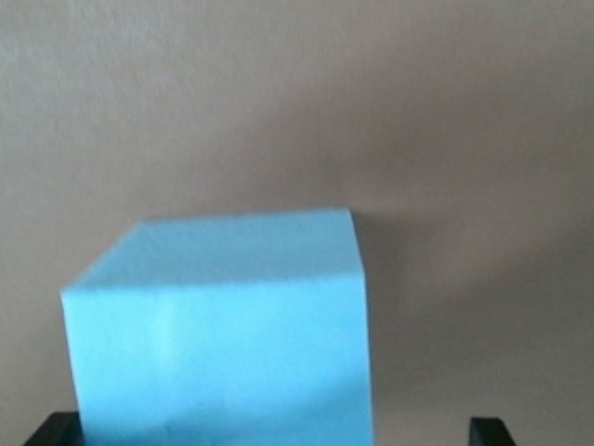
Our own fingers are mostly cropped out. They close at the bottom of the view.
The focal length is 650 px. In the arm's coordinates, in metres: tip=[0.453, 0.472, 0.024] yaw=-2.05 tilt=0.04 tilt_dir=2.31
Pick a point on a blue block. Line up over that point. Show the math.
Blue block: pixel (217, 345)
Where the gripper would land: (282, 429)
Offset right in the image ≈ -0.009 m
Offset up in the image ≈ 0.037 m
Image right, in the arm's axes = (cos(yaw), sin(yaw)) = (cos(-2.05), sin(-2.05)) = (-0.461, -0.887)
Image up, in the arm's axes = (-sin(yaw), cos(yaw)) = (0.887, -0.461)
Move = offset right * image right + offset up * image up = -0.009 * (-0.461, -0.887) + 0.037 * (0.887, -0.461) = (0.037, -0.009) m
New position = tip + move = (0.453, 0.472) + (0.037, -0.009) = (0.490, 0.463) m
Length of the move = sqrt(0.037^2 + (-0.009)^2) = 0.038 m
Already lined up (within 0.02 m)? 0.038 >= 0.02, so no
